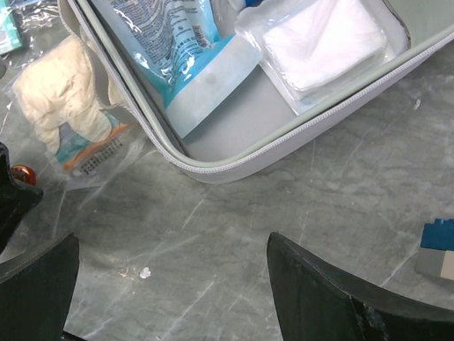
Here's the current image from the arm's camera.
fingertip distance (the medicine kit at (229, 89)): 0.157 metres
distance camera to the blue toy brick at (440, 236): 0.250 metres
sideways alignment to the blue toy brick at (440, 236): Right 0.192 metres
